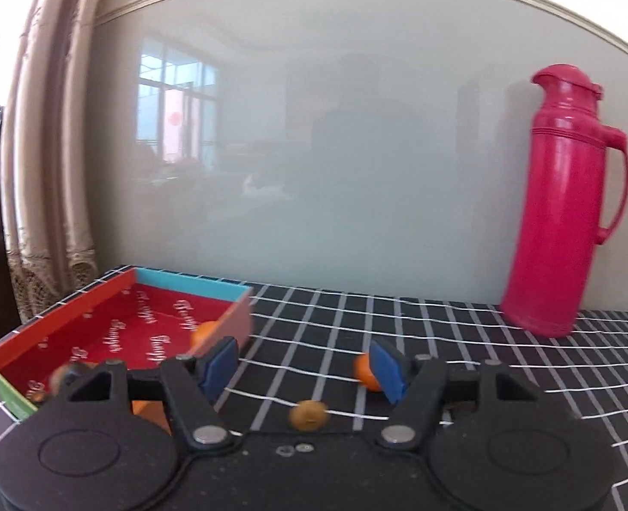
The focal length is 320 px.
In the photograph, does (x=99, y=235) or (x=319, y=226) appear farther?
(x=99, y=235)

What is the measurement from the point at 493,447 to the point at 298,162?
475 mm

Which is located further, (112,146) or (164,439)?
(112,146)

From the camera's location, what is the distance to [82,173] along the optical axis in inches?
19.00

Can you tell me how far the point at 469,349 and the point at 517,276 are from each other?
0.501 ft

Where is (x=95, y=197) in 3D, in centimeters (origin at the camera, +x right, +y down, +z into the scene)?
(-46.9, -13.0, 56.3)

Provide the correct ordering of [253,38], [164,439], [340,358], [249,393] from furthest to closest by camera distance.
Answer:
[253,38] > [340,358] > [249,393] > [164,439]

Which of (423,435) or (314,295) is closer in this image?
(423,435)

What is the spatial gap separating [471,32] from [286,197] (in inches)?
16.44

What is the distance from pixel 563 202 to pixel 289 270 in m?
0.437

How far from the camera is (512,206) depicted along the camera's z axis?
0.436 metres

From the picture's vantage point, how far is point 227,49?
0.445 metres

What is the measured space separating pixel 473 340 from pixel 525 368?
8.0 centimetres

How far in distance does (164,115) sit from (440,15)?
0.502 metres

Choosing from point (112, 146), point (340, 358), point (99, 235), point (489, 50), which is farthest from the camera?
point (99, 235)

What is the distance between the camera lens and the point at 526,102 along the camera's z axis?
38.4 centimetres

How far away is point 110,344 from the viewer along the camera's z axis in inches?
11.51

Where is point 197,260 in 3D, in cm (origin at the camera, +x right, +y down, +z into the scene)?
(-21.3, 0.8, 55.9)

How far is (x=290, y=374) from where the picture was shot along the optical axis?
0.954 feet

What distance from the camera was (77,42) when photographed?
378 millimetres

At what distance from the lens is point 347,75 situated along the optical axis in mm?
431

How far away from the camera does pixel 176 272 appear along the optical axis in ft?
1.884

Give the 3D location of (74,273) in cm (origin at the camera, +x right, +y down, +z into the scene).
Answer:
(-48.4, 3.3, 51.3)
